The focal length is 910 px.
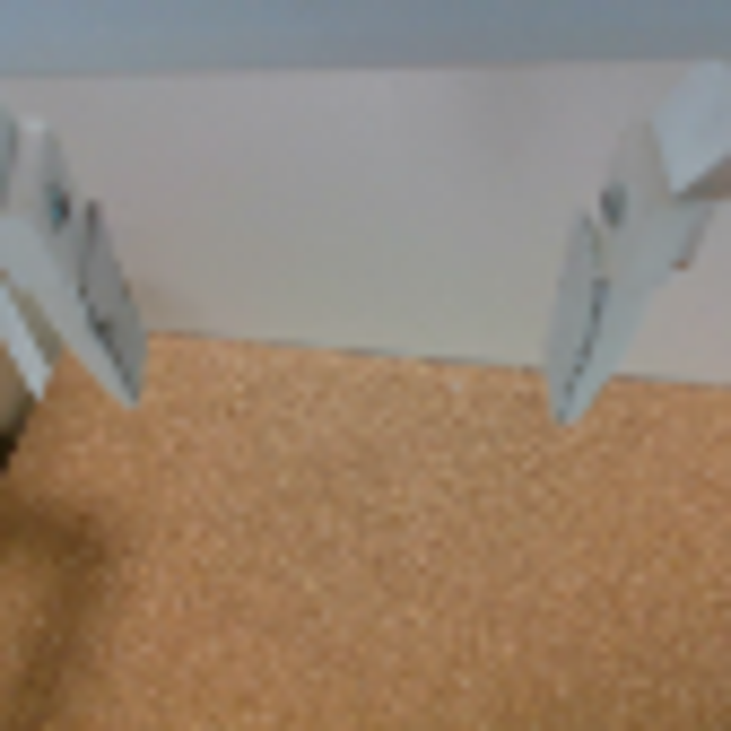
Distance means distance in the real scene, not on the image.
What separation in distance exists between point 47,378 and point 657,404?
1.258ft

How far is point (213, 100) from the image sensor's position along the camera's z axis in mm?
449

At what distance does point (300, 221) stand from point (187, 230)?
68 mm

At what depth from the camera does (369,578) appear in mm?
504

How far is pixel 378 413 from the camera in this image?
56.5 cm

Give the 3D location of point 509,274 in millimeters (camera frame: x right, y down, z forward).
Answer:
(76, -52, 515)

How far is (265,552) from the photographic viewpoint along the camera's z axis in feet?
1.691

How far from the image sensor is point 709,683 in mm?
461

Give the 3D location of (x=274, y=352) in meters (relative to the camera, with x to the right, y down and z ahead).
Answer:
(-0.066, -0.009, 0.598)

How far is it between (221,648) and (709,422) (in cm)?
31.1

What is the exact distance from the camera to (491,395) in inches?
22.43

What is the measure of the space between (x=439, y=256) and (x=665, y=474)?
7.20 inches

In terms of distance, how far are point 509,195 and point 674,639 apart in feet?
0.802

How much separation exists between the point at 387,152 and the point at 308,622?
0.250 meters

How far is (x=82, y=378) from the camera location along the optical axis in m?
0.583

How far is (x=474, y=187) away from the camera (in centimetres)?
46.9

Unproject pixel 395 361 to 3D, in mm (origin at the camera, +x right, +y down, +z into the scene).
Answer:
(14, -4, 589)

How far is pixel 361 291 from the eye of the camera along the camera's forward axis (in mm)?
543
